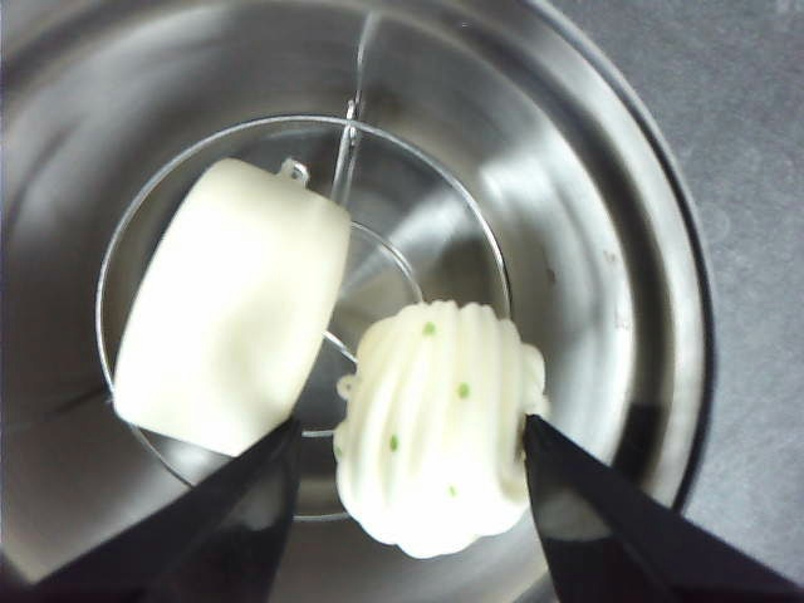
Taking the ridged bun at x=413, y=434 as reference, the smooth cream-white bun at x=233, y=308 appears on the left side in the photo.
In image terms, the vertical direction the smooth cream-white bun at x=233, y=308 must move to reach the ridged bun at x=413, y=434 is down.
